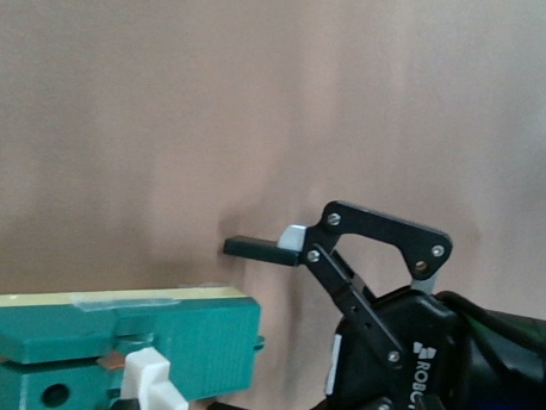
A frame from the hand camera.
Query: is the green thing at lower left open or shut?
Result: looks shut
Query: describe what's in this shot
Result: A black robot gripper on the right near a green box-like object with a yellow strip and a white piece in front, against a plain brownish-grey background.
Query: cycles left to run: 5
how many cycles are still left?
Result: There are 5 cycles left.
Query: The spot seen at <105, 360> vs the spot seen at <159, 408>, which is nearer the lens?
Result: spot seen at <159, 408>
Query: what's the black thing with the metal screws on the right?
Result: a robot gripper
